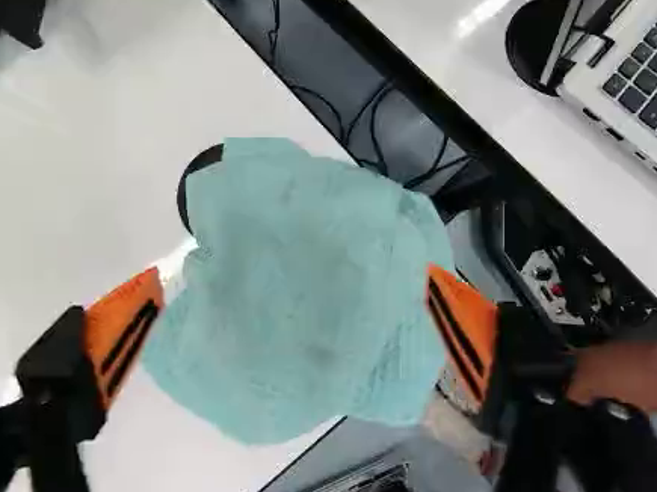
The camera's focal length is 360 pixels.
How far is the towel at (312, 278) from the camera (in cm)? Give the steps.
Physical size ≈ 20.8 cm
Opposite edges: (271, 444), (342, 161)
Size in pixels = sqrt((342 - 271)^2 + (444 - 161)^2) = 292 px
Depth = focal length * physical size / size in pixels = 360 * 20.8 / 292 = 25.6 cm
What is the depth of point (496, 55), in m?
0.293
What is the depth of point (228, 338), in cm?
25.5
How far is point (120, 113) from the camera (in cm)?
31.7
